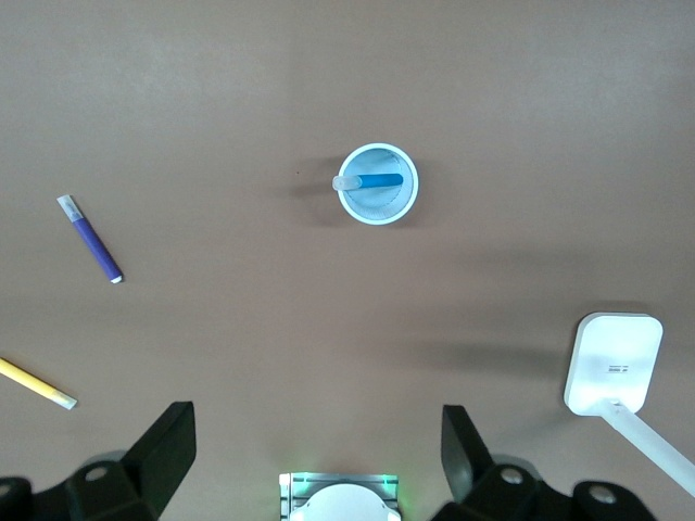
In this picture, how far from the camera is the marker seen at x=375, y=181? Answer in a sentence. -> Along the camera's viewing axis, the marker seen at x=375, y=181 is 503mm out.
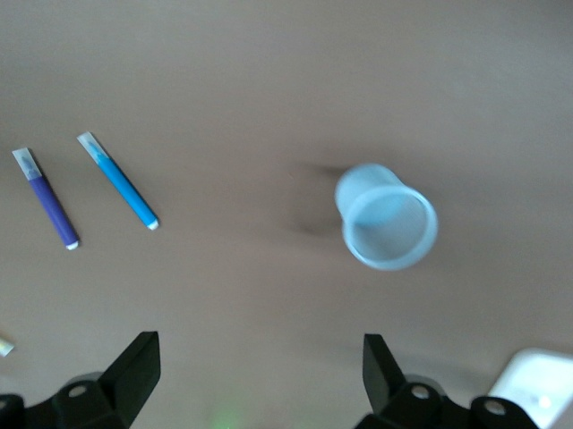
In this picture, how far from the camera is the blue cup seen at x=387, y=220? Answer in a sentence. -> Along the camera's viewing axis, the blue cup seen at x=387, y=220 is 436mm out.
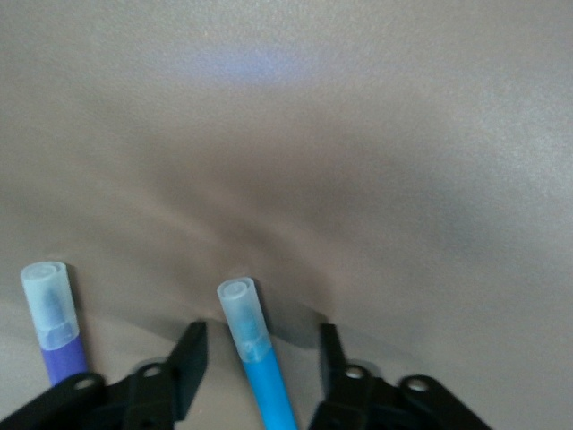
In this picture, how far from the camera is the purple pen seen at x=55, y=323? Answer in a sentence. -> Along the camera's viewing axis, the purple pen seen at x=55, y=323 is 146mm out.
